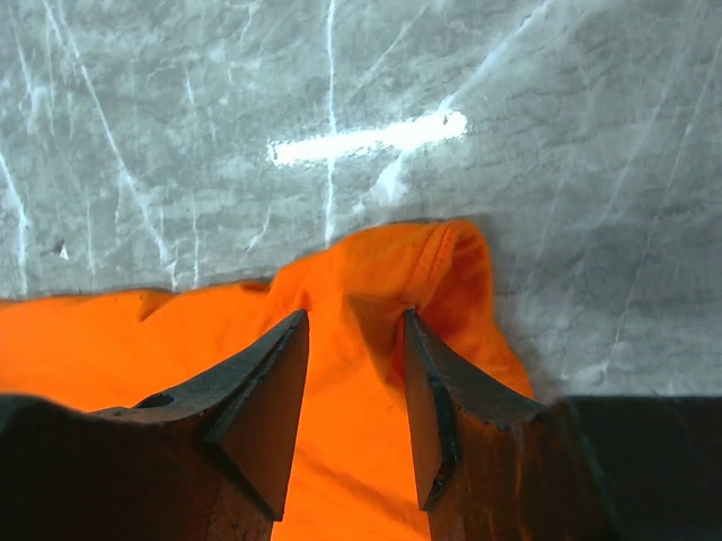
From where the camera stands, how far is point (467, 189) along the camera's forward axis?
0.534ft

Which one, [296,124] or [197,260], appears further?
[197,260]

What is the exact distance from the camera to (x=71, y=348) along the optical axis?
0.960 ft

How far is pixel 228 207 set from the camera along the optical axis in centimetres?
21.3

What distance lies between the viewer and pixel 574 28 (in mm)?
134

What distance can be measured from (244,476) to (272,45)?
0.534 ft

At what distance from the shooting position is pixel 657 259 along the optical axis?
0.471 ft

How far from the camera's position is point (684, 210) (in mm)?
136

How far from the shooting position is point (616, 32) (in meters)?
0.130

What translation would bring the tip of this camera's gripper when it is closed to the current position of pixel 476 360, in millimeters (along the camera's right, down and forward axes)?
(45, 16, 17)

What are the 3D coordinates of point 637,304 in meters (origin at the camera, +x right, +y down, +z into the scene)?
(0.091, 0.013, 0.150)

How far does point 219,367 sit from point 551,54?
0.134 m

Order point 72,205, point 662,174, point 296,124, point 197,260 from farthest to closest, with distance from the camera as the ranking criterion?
point 72,205 → point 197,260 → point 296,124 → point 662,174

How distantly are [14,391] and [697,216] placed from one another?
45.6cm

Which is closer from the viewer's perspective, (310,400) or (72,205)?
(310,400)

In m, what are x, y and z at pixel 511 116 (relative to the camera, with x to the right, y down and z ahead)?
(0.048, -0.051, 0.149)

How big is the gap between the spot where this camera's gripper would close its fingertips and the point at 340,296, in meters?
0.026

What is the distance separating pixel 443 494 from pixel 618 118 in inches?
4.90

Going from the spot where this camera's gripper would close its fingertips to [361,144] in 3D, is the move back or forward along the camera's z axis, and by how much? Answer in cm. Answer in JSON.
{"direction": "forward", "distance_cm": 2.6}

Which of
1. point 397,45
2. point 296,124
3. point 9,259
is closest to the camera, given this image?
point 397,45

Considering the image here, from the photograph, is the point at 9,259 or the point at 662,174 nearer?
the point at 662,174

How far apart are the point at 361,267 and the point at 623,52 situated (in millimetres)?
109

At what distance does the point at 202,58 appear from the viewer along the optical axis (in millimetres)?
194

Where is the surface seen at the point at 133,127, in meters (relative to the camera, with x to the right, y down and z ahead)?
(-0.120, -0.071, 0.224)

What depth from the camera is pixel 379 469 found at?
0.684 ft

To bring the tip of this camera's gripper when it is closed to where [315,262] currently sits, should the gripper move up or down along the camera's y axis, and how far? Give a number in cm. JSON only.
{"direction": "up", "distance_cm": 2.1}

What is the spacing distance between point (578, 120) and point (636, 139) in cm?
1.8
